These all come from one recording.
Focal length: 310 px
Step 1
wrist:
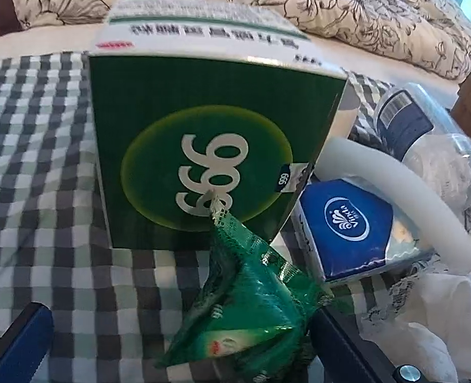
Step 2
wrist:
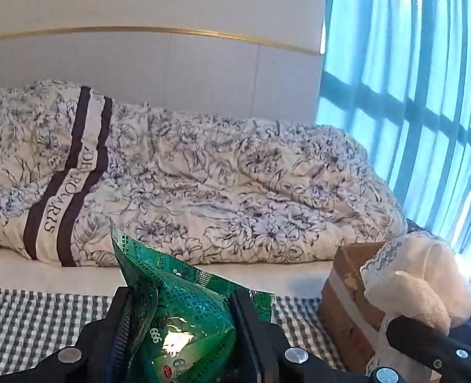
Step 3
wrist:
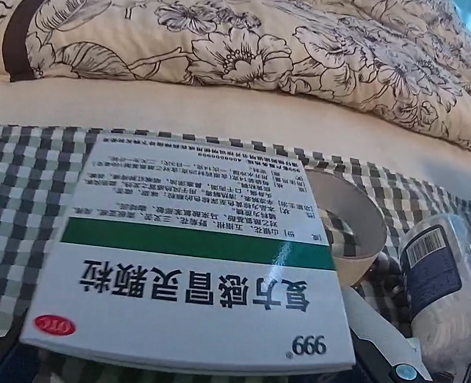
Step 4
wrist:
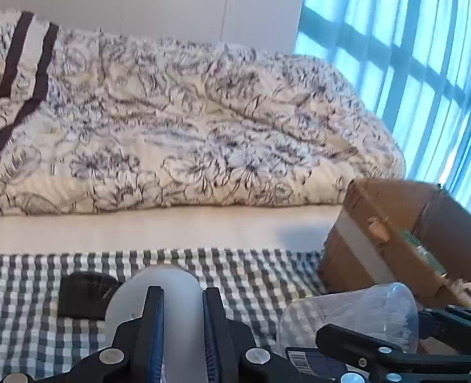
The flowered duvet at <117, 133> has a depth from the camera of 58 cm.
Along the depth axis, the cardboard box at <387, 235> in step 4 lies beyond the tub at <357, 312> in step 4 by 14 cm.
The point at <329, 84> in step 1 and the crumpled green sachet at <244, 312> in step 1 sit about 7 cm from each other.
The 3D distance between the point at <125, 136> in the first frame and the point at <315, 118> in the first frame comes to 6 cm.
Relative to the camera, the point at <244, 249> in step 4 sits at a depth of 45 cm.
